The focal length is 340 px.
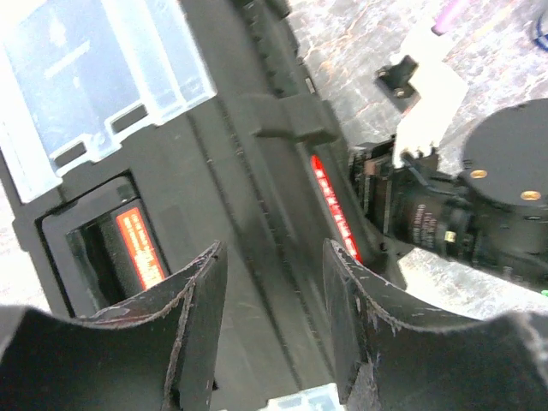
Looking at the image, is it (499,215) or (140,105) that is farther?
(140,105)

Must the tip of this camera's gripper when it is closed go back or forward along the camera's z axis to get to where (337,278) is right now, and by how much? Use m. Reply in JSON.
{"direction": "back", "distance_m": 0.038}

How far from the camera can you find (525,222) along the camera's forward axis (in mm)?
144

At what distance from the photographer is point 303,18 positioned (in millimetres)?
412

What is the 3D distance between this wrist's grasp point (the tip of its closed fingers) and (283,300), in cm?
3.9

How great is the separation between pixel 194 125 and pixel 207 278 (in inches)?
3.99

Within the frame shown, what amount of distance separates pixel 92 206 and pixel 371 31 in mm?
375

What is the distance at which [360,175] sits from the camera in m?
0.244

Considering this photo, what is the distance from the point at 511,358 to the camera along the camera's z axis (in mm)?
36

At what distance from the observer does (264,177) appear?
0.571 ft

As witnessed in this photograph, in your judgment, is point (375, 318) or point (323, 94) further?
point (323, 94)

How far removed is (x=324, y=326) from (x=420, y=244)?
0.329 ft

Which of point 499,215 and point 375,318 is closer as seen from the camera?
point 375,318

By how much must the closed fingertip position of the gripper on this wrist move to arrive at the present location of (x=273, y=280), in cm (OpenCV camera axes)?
(-0.1, 1.9, 2.5)

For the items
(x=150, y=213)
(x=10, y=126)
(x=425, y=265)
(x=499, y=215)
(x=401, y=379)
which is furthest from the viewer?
(x=425, y=265)

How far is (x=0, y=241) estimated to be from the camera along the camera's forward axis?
422mm

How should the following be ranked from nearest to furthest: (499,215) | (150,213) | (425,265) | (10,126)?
(499,215) < (150,213) < (10,126) < (425,265)

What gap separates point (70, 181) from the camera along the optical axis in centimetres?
20.3

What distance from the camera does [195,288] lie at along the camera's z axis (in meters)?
0.094

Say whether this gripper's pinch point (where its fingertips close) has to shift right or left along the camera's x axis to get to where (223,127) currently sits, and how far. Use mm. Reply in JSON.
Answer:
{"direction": "left", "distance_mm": 27}

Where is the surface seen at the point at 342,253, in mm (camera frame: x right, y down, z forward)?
(25, 18, 130)

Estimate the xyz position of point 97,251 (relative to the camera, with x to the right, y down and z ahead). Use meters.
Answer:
(-0.112, 0.028, 0.206)

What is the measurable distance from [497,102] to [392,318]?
43.6cm

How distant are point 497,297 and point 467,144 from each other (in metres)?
0.331

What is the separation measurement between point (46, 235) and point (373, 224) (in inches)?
8.64

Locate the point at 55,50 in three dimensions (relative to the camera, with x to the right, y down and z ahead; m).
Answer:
(-0.140, -0.098, 0.207)

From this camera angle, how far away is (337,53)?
16.14 inches
